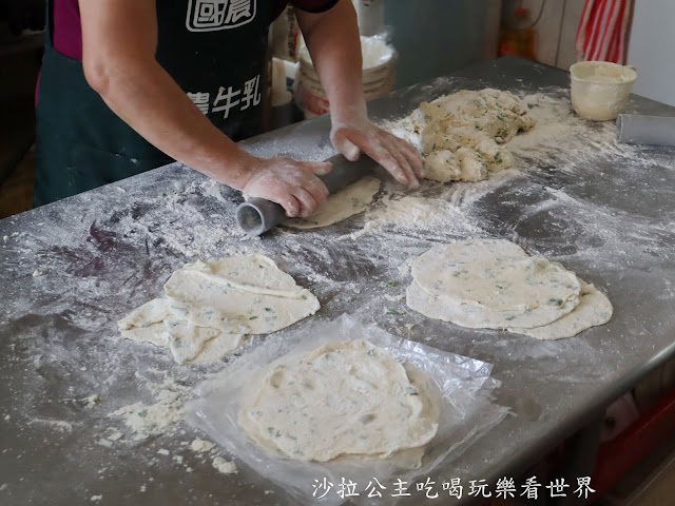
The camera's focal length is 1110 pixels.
Question: Is it the case that the metal rolling pin at (275, 214) is closer to the camera than the white ceramic bowl? Reply YES or NO.
Answer: YES.

Question: Is it the case that pixel (53, 351) is closer to the camera than pixel (661, 242)? Reply YES or NO.
Answer: YES.

Question: Please tell me the depth of pixel (446, 347) as seen from the camera. Report lengths in centimeters. Round it. Spell it out.
Answer: One hundred twenty-three centimetres.

Question: Distance from the metal rolling pin at (275, 214) to the white ceramic bowl at (600, 89)? Report lengths in centimeters. Round it. Spell it out.
Answer: Sixty centimetres.

Question: If I'm looking through this camera, how far away is pixel (619, 311)? Report lengths in centimeters. Round it. Spell it out.
Answer: One hundred twenty-eight centimetres.

